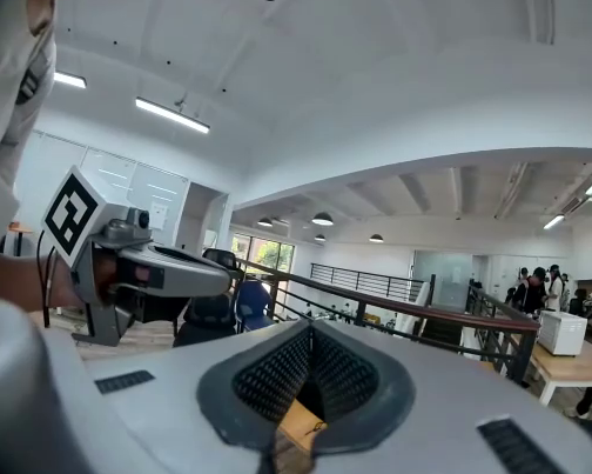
From this vantage point, how far off is the spot at (221, 144)?
A: 21.4 ft
B: 11.4 ft
C: 6.0 ft
D: 40.3 ft
B
In terms of distance from the camera, by what margin does the spot at (295, 157) exceed the spot at (159, 278)?
A: 7.7 ft
B: 4.6 ft
A
Using depth, how far is the spot at (280, 273) from the spot at (159, 278)?
A: 17.3 ft
B: 11.2 ft
C: 7.2 ft
D: 4.6 ft
C
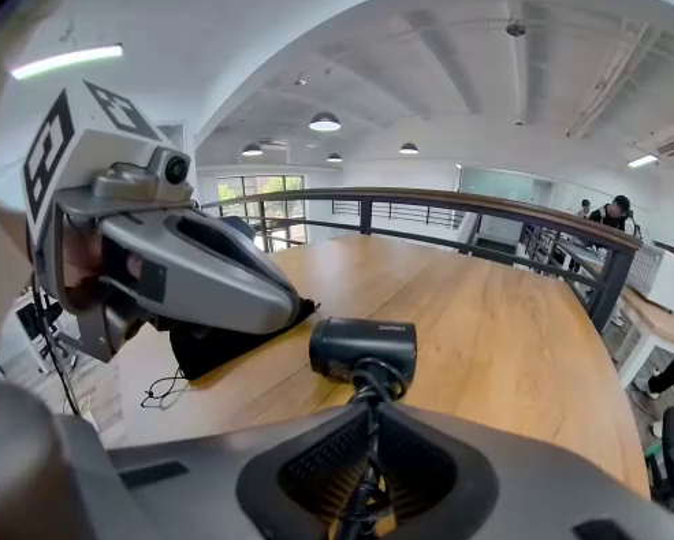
From this vantage point, how far off is the spot at (445, 364)?
A: 0.5 ft
B: 0.8 ft
B
Using depth, how far is the spot at (261, 167) from the spot at (503, 383)?
A: 15.7 ft
B: 11.1 ft
C: 22.4 ft
C
